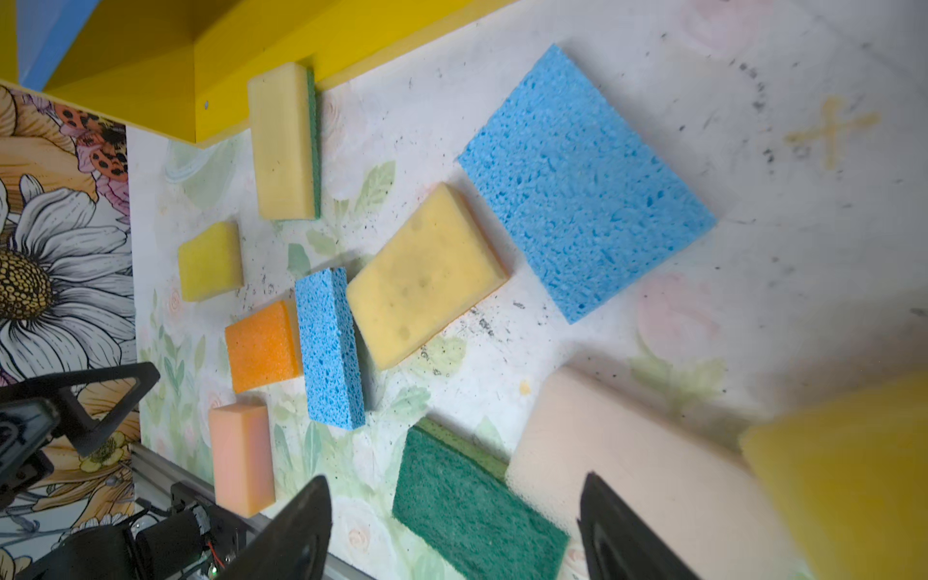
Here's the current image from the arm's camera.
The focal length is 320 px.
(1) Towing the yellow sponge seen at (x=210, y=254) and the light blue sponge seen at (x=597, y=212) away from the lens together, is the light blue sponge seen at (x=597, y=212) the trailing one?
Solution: yes
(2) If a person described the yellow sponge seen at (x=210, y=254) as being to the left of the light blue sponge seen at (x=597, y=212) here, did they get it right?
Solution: yes
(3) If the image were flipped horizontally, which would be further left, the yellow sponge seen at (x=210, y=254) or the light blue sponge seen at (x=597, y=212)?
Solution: the light blue sponge
